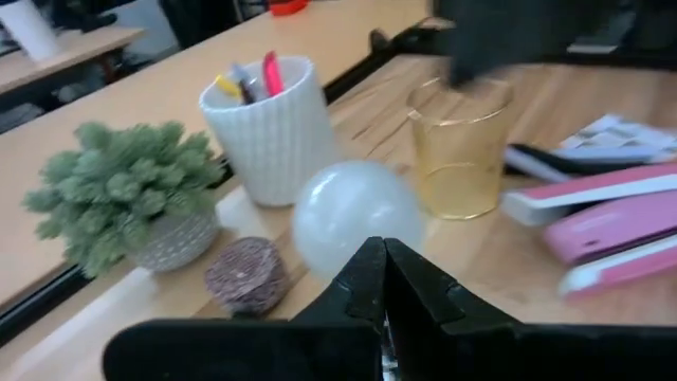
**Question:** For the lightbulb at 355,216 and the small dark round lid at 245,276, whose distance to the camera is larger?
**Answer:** the small dark round lid

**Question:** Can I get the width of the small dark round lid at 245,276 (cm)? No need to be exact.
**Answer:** around 6 cm

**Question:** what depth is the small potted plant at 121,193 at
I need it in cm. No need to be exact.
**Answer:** around 25 cm

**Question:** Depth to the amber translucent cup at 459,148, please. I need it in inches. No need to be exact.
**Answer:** around 11 in

